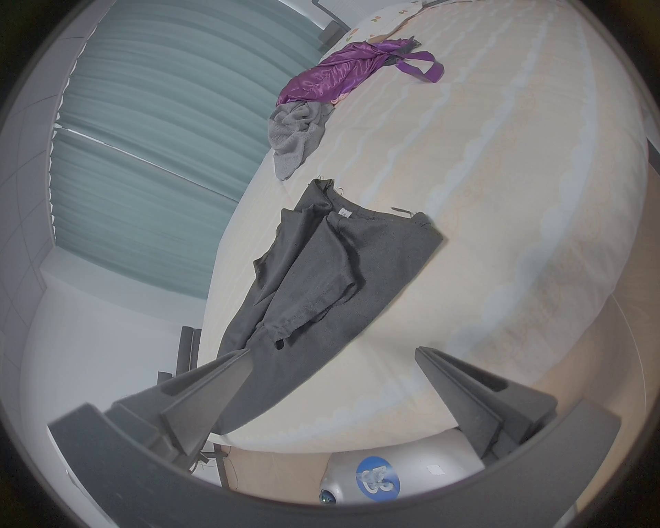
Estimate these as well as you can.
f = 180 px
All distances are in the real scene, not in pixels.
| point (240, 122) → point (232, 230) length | 1.014 meters |
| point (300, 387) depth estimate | 0.162 meters |
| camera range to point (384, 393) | 0.104 meters |
